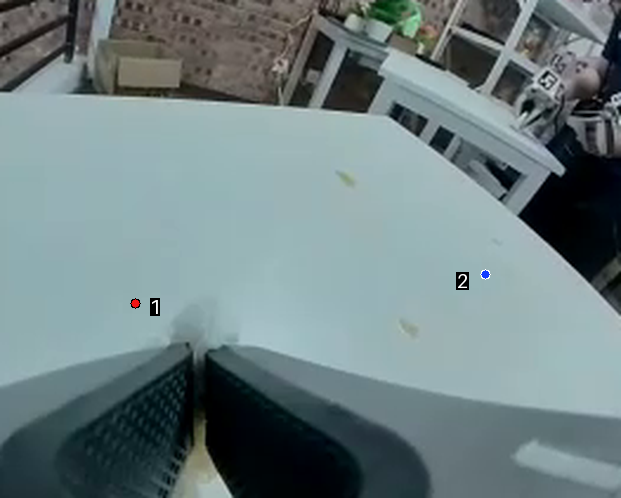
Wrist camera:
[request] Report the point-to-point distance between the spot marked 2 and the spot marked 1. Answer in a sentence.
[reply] The distance is about 25.9 cm.
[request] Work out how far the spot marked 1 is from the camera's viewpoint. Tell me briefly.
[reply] 13.7 cm or so.
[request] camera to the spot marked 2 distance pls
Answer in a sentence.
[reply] The depth is 29.0 cm.
